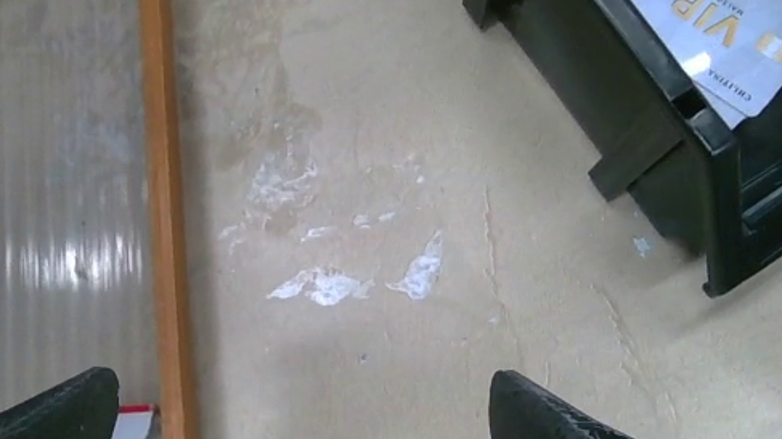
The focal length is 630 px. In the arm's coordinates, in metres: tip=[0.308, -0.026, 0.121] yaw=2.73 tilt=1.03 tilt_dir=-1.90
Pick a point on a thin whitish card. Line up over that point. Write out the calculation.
Thin whitish card: pixel (739, 24)
Where the gripper would land: (352, 393)
Gap right in the picture: about 0.151 m
Gap up in the picture: about 0.137 m
Picture right, in the arm's axes = (cos(yaw), sin(yaw)) = (cos(2.73), sin(2.73)) = (-0.916, 0.400)
Picture up, in the arm's axes = (-sin(yaw), cos(yaw)) = (-0.400, -0.916)
Move = gap right * picture right + gap up * picture up = 0.151 * (-0.916, 0.400) + 0.137 * (-0.400, -0.916) = (-0.193, -0.065) m
New position = tip + move = (0.308, -0.026) + (-0.193, -0.065) = (0.115, -0.091) m
Length of the move = sqrt((-0.193)^2 + (-0.065)^2) = 0.204 m
Lined up before moving (within 0.02 m)? 0.204 >= 0.02, so no
